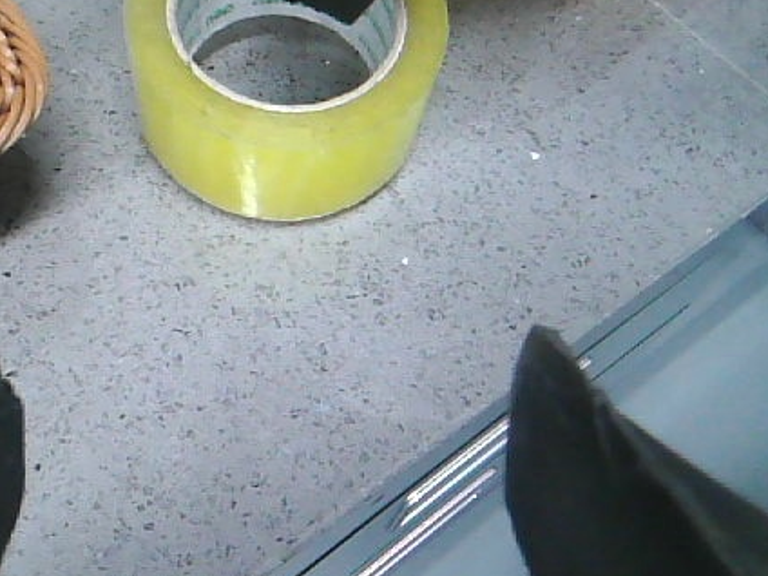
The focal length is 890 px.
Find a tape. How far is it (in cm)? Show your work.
Position in the image: (259, 160)
Opposite edges: (126, 4), (419, 120)
Size in pixels = sqrt((419 - 126)^2 + (120 - 4)^2) = 315 px
Real size ≈ 11.0 cm
Distance = focal length * real size / size in pixels = 890 * 11.0 / 315 = 31.1 cm
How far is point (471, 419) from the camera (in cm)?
29.4
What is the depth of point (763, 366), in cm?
118.0
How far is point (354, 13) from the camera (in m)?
0.260
